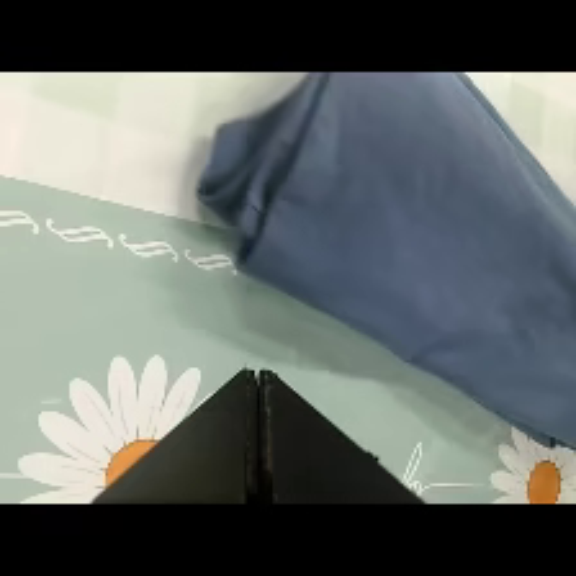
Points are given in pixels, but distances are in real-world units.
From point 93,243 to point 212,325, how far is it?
7.4 centimetres

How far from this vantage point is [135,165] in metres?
0.309

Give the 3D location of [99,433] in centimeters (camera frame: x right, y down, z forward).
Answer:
(-8.1, 6.5, 29.6)

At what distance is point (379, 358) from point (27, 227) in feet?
0.715

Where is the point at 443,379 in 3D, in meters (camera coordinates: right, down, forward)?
(0.112, 0.052, 0.394)

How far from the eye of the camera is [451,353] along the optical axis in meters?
0.375

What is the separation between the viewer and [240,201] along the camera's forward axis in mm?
334

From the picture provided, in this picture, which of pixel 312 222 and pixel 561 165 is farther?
pixel 561 165

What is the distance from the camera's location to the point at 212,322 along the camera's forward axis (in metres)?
0.328

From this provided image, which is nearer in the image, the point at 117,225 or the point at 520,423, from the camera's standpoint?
the point at 117,225

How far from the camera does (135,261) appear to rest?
0.308 m

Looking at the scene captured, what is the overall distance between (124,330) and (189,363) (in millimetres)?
38

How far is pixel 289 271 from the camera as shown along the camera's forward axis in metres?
0.339

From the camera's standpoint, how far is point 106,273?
301 mm

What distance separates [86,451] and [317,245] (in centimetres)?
16.0

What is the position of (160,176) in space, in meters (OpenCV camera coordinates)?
(-0.055, -0.062, 0.315)

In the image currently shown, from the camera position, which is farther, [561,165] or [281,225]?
[561,165]

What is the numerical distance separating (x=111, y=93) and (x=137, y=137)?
0.078ft

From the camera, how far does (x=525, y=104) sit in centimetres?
45.2

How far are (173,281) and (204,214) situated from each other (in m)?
0.040

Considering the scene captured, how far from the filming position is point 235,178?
33.4 centimetres
